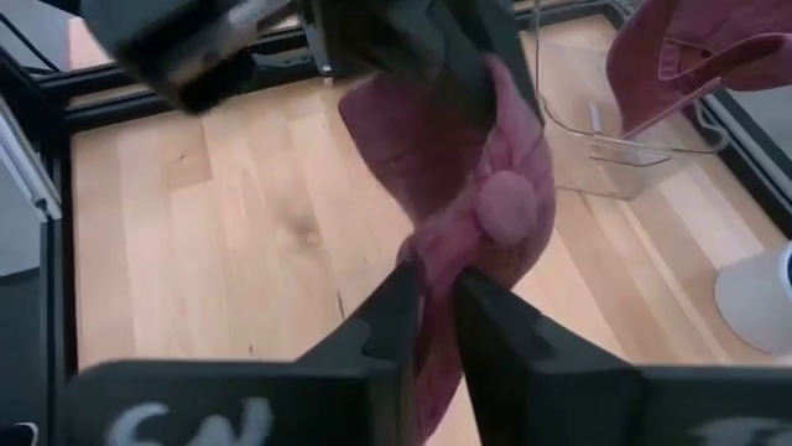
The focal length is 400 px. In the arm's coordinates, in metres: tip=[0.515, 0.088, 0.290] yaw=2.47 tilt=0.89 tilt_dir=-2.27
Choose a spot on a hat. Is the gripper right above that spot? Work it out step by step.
Hat: pixel (433, 288)
Where the gripper would land: (434, 290)
Gap right in the image: about 0.000 m
Gap up in the image: about -0.001 m
Image right, in the arm's axes = (cos(yaw), sin(yaw)) = (cos(2.47), sin(2.47)) = (-0.783, 0.622)
Image up, in the arm's axes = (-sin(yaw), cos(yaw)) = (-0.622, -0.783)
Move = gap right * image right + gap up * image up = 0.000 * (-0.783, 0.622) + (-0.001) * (-0.622, -0.783) = (0.001, 0.001) m
Goal = tip + move = (0.515, 0.088) + (0.001, 0.001) = (0.516, 0.089) m
Distance to move = sqrt(0.001^2 + 0.001^2) = 0.001 m
Lined up (within 0.02 m)? 0.001 < 0.02, so yes
